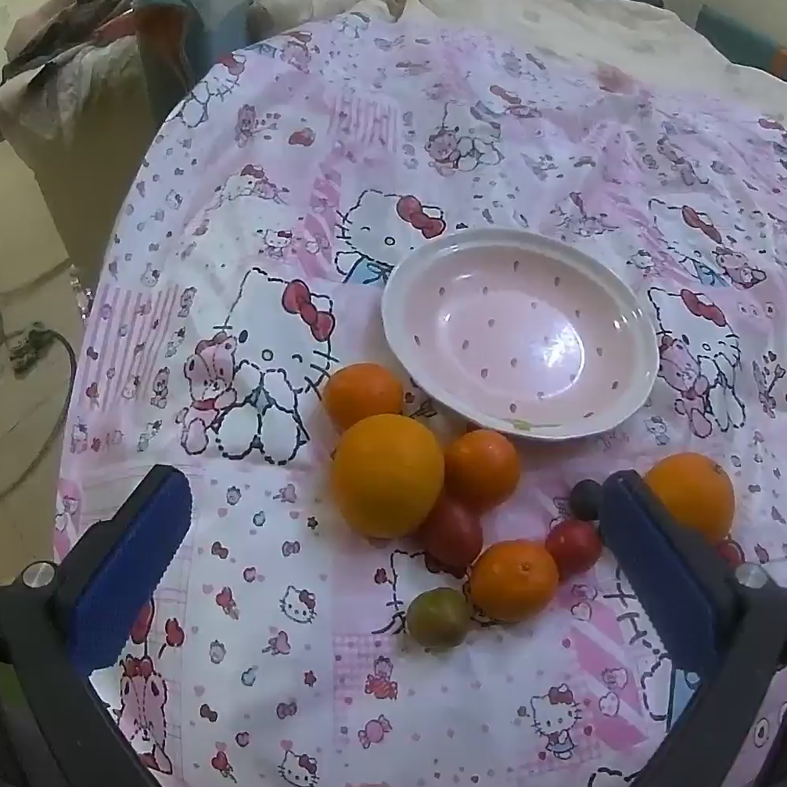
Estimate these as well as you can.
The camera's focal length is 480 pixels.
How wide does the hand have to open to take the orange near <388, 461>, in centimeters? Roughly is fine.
5cm.

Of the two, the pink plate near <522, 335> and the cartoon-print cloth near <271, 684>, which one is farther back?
The pink plate.

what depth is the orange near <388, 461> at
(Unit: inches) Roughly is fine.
8in.

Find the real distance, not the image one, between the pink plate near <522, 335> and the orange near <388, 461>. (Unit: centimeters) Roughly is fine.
17cm.

